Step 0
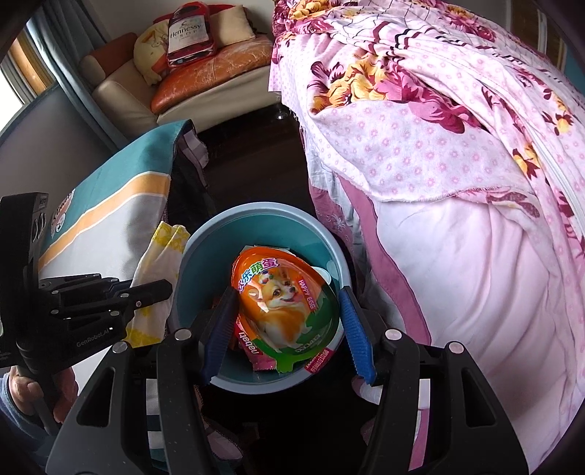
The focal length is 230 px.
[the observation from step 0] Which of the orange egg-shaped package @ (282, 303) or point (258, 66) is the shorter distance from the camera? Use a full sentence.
Of point (258, 66) and the orange egg-shaped package @ (282, 303), the one nearer the lens is the orange egg-shaped package @ (282, 303).

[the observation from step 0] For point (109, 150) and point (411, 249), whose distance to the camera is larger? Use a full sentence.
Of point (109, 150) and point (411, 249), the one farther from the camera is point (109, 150).

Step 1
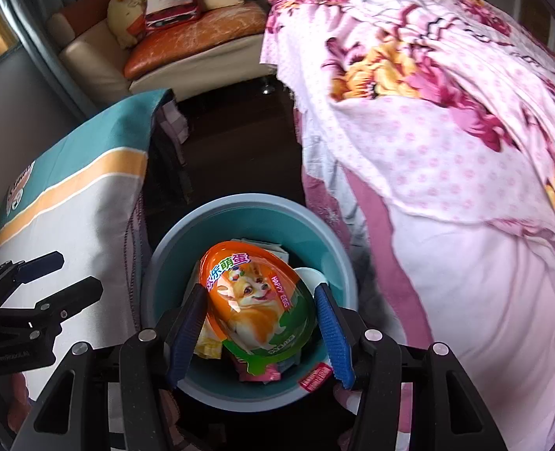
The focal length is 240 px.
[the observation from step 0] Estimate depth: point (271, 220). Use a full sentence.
The distance between the lens and point (271, 220) is 30.7 cm.

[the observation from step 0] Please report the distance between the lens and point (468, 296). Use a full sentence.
Point (468, 296) sits 10.2 cm from the camera.

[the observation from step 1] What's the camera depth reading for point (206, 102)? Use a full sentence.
The scene depth at point (206, 102) is 110.6 cm.

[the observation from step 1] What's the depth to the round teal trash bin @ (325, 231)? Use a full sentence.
The distance between the lens and the round teal trash bin @ (325, 231) is 24.3 cm.

